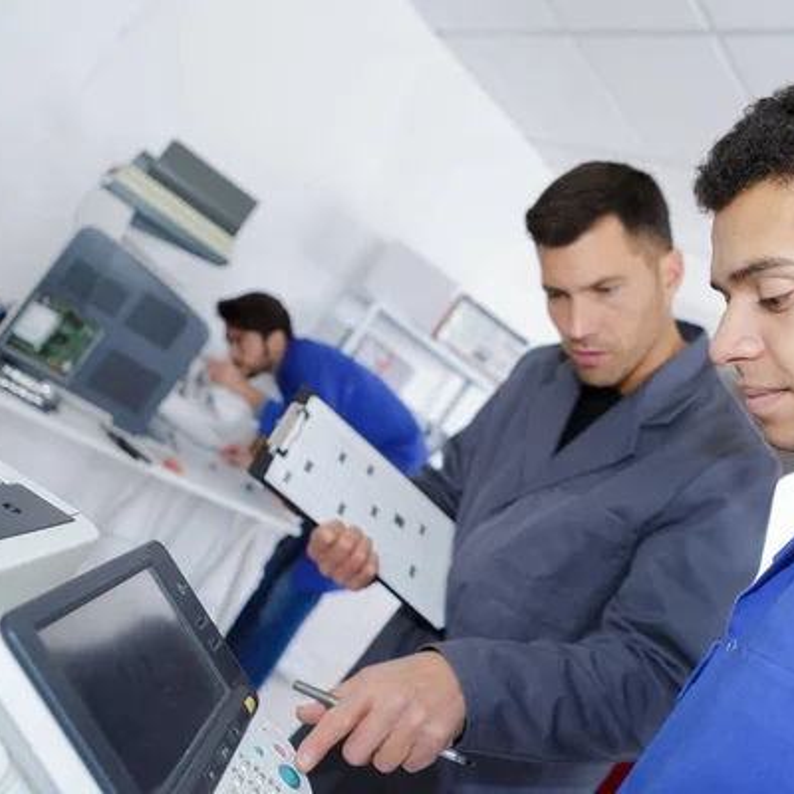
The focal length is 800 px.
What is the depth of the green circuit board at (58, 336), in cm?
193.3
